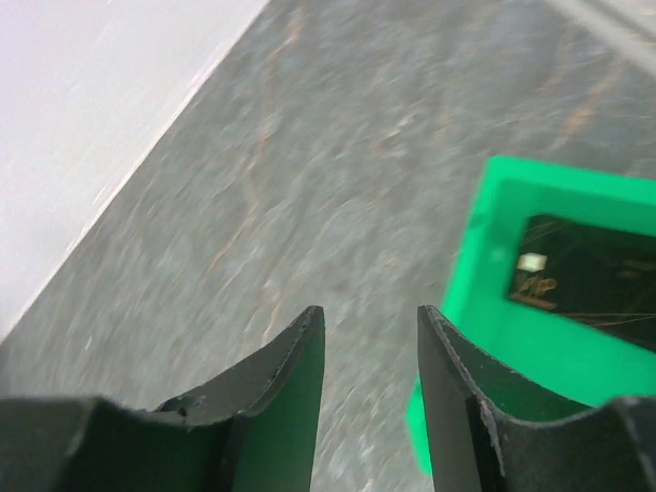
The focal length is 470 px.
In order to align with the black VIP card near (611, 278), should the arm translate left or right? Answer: right
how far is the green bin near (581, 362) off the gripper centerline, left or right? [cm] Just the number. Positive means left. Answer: -12.0
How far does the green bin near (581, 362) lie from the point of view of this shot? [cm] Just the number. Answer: 26.7
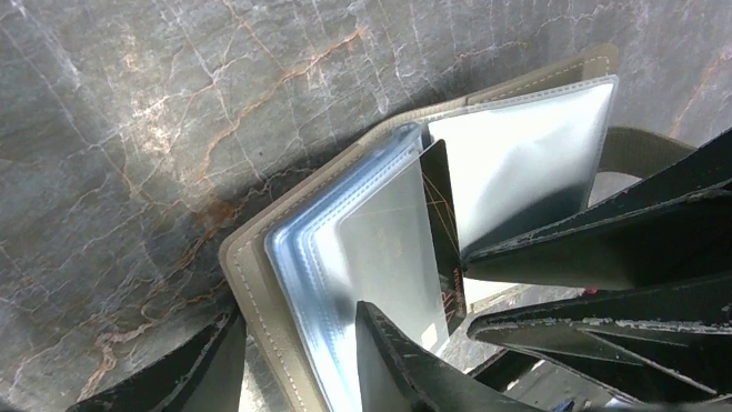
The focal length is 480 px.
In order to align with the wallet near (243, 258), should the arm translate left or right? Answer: left
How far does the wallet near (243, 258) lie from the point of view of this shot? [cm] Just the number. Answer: 12.8
